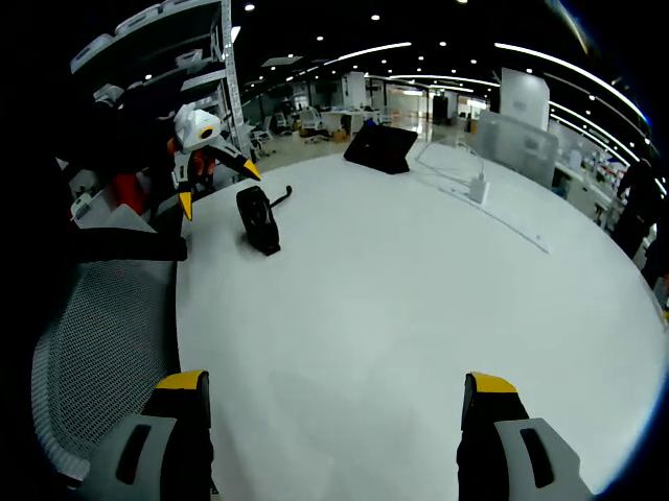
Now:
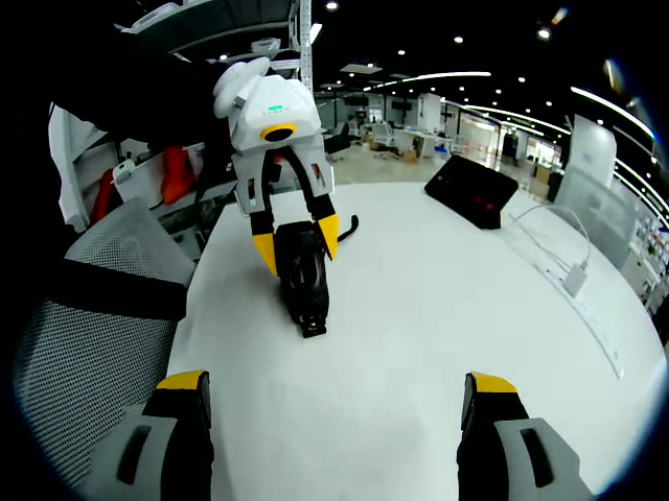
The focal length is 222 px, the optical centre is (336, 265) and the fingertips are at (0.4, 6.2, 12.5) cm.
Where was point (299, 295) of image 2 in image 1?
[258, 230]
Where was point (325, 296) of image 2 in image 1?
[275, 227]
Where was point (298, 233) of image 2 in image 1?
[250, 191]
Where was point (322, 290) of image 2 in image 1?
[272, 224]
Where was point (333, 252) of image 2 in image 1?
[273, 209]
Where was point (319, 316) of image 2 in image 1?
[273, 240]
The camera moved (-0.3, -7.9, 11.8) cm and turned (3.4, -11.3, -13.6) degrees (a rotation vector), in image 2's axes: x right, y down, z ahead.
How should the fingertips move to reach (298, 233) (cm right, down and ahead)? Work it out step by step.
In image 1: (250, 191)
Lens distortion: too large to triangulate
Estimated depth ≈ 19.7 cm
Right of the camera = (x - centre x) * depth / focal length = (298 - 336) * 19.7 / 222 = -3.4 cm
Down from the camera = (y - centre y) * depth / focal length = (233 - 265) * 19.7 / 222 = -2.8 cm
From the fingertips = (right, down, depth) - fingertips = (-3.4, -2.8, 19.7) - (0.4, 6.2, 12.5) = (-3.8, -9.0, 7.2) cm
Between the fingers? no
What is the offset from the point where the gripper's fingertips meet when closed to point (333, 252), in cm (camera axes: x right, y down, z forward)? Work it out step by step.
In image 1: (273, 209)
Lens distortion: too large to triangulate
Estimated depth ≈ 22.7 cm
Right of the camera = (x - centre x) * depth / focal length = (333 - 336) * 22.7 / 222 = -0.3 cm
Down from the camera = (y - centre y) * depth / focal length = (252 - 265) * 22.7 / 222 = -1.3 cm
From the fingertips = (right, down, depth) - fingertips = (-0.3, -1.3, 22.7) - (0.4, 6.2, 12.5) = (-0.7, -7.5, 10.2) cm
Between the fingers? no
